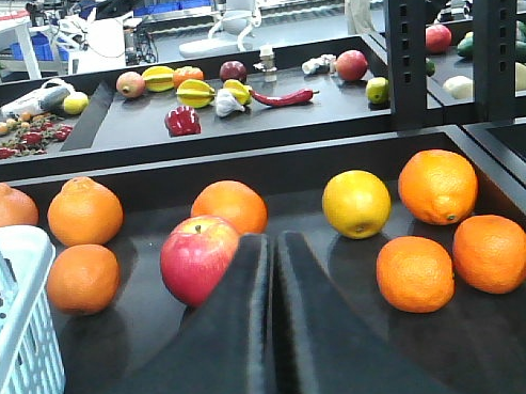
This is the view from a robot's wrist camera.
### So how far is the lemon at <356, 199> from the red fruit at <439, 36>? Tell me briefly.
Between the lemon at <356, 199> and the red fruit at <439, 36>, the distance is 979mm.

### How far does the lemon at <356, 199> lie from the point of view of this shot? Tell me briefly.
The distance from the camera to the lemon at <356, 199> is 635mm.

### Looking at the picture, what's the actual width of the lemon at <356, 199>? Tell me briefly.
The lemon at <356, 199> measures 84mm across.

